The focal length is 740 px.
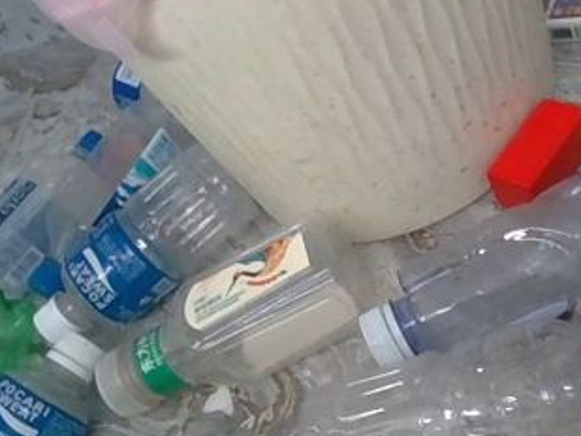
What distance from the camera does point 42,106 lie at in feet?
2.53

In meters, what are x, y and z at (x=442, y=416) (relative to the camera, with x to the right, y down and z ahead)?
(0.073, 0.095, 0.346)

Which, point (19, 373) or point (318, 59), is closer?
point (318, 59)

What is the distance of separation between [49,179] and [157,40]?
0.902 ft

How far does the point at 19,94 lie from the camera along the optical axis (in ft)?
2.67

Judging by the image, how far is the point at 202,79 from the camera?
1.147ft

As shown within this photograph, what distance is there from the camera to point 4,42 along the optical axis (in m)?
0.93

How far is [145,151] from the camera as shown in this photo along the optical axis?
1.766 ft

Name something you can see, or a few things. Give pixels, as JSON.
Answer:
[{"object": "clear bottle", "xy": [476, 414]}]

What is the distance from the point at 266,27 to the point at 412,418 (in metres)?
0.20

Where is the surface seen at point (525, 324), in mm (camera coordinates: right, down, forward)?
(110, 49, 335)

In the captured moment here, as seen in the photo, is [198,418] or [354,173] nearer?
[354,173]

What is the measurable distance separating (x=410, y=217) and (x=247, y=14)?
0.544 feet

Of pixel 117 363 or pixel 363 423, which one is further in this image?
pixel 117 363

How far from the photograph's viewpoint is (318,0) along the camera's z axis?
12.18 inches

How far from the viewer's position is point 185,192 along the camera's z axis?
0.48 metres

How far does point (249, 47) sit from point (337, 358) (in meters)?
0.18

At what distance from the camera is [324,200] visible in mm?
418
